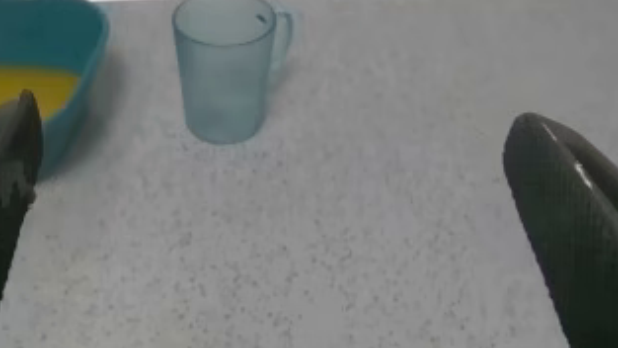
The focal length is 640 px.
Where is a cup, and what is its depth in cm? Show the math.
Position in the image: (228, 68)
Endpoints: (178, 68), (275, 68)
Size in pixels = 275 - 178 = 97 px
Actual size ≈ 8.0 cm
Depth = focal length · actual size / size in pixels = 640 · 8.0 / 97 = 52.8 cm
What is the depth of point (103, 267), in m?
0.474
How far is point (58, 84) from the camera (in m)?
0.624
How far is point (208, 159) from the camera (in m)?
0.558
